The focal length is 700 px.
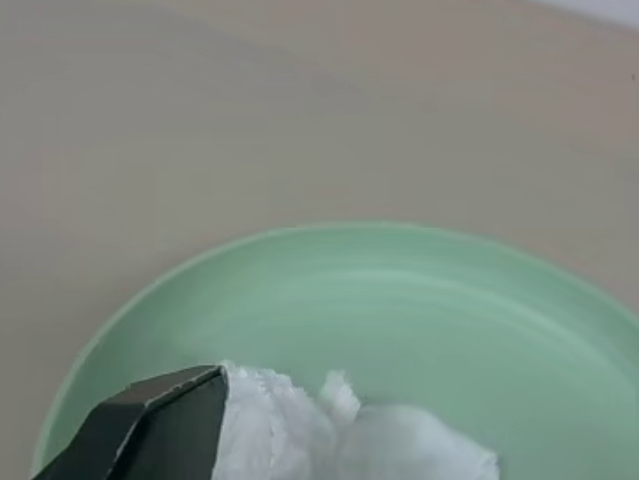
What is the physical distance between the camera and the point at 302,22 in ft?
1.314

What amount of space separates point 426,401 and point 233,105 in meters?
0.175

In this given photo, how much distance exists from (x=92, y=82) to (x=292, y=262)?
0.493ft

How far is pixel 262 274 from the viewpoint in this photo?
0.229 metres

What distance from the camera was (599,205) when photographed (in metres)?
0.301

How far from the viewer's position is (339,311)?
0.230 metres

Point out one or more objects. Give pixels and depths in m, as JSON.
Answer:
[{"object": "mint green plate", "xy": [574, 420], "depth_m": 0.209}]

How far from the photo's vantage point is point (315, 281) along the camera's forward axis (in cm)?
23.4

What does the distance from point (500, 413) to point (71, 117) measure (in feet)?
0.694

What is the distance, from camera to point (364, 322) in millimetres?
229

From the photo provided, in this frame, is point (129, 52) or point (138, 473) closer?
point (138, 473)

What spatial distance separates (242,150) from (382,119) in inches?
2.87

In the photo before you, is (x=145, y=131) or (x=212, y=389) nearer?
(x=212, y=389)

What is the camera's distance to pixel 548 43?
421 millimetres

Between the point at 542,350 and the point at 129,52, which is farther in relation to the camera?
the point at 129,52

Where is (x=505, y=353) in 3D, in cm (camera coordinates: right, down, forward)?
(6.2, 3.8, 22.5)

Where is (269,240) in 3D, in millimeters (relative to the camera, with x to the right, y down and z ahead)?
(-16, 1, 232)

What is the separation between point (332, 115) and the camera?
0.329 meters
